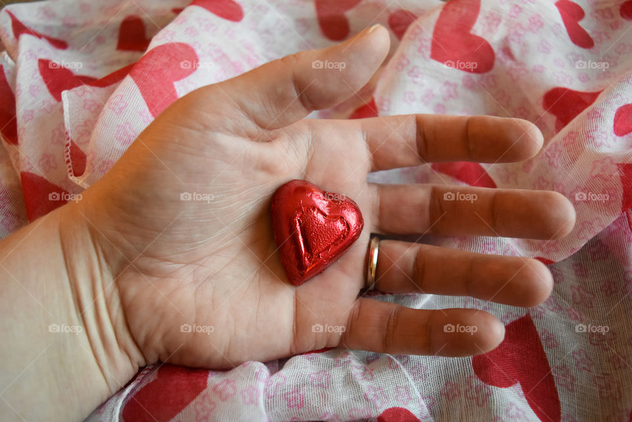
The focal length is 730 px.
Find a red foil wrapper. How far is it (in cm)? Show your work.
Pixel: (311, 228)
Endpoints: (303, 282), (318, 187)
Size in the image = sqrt((318 - 303)^2 + (282 - 187)^2) = 96 px
Physical size: about 3.3 cm
Depth = focal length * physical size / size in the image = 730 * 3.3 / 96 = 25.1 cm
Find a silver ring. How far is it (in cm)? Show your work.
Pixel: (372, 262)
Endpoints: (370, 289), (374, 235)
Size in the image = sqrt((374 - 370)^2 + (289 - 235)^2) = 54 px
Physical size: about 2.0 cm
Depth = focal length * physical size / size in the image = 730 * 2.0 / 54 = 27.0 cm
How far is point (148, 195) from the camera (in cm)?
23.1
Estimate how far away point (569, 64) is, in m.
0.297
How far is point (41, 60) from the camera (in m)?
0.309
